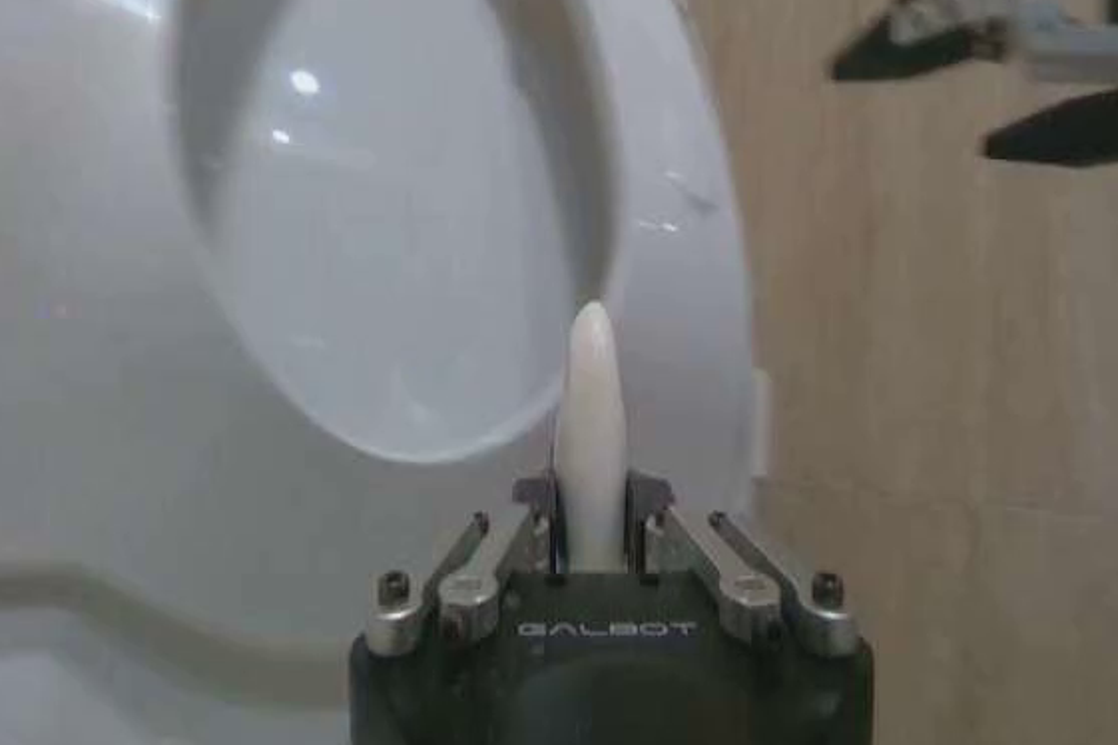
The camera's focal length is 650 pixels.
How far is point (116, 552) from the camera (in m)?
0.209
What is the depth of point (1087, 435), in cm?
46.2
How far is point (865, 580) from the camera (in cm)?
59.2
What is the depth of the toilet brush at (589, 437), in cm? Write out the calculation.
Physical size ~ 2.1 cm
Opposite edges: (555, 437), (626, 437)
Size in pixels = 626 - 555 = 71 px
Depth = focal length * physical size / size in pixels = 650 * 2.1 / 71 = 19.2 cm
